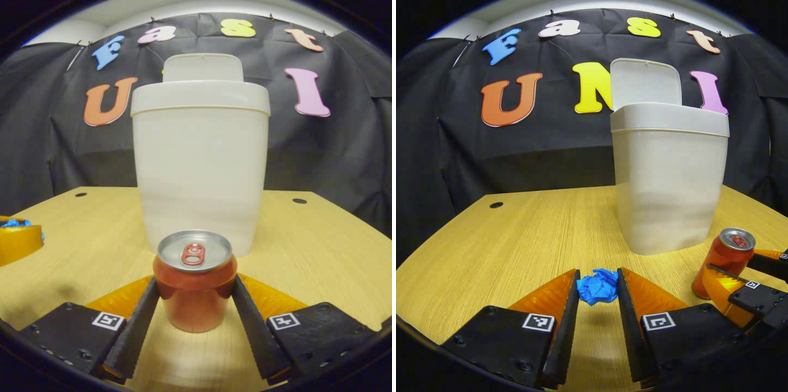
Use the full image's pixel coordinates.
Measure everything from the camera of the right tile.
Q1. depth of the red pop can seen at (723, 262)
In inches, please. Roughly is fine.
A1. Looks like 5 inches.

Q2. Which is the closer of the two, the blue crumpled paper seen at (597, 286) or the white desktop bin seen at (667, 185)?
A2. The blue crumpled paper is closest.

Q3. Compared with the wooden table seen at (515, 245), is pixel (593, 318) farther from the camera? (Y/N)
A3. N

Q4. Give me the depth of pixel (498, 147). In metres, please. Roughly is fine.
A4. That's 0.65 metres.

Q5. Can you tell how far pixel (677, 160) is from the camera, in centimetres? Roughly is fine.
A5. Somewhere near 22 centimetres.

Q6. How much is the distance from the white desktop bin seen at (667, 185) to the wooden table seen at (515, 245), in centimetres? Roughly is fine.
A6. ~34 centimetres

